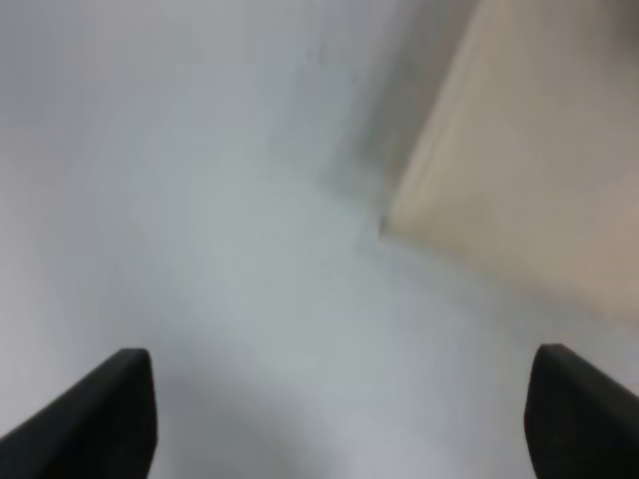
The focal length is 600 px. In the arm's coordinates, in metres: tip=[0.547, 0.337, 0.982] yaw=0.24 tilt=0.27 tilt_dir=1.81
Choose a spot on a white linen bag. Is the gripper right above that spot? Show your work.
White linen bag: pixel (528, 170)
Where the gripper would land: (328, 241)
Error right in the image ~ 0.112 m
Error up in the image ~ 0.042 m
Image right, in the arm's axes = (cos(yaw), sin(yaw)) = (cos(0.24), sin(0.24)) = (0.971, 0.238)
Image up, in the arm's axes = (-sin(yaw), cos(yaw)) = (-0.238, 0.971)
Move = error right * image right + error up * image up = 0.112 * (0.971, 0.238) + 0.042 * (-0.238, 0.971) = (0.099, 0.067) m
New position = tip + move = (0.547, 0.337) + (0.099, 0.067) = (0.646, 0.404) m
Distance to move = sqrt(0.099**2 + 0.067**2) = 0.120 m
Lined up (within 0.02 m)? 0.120 >= 0.02, so no
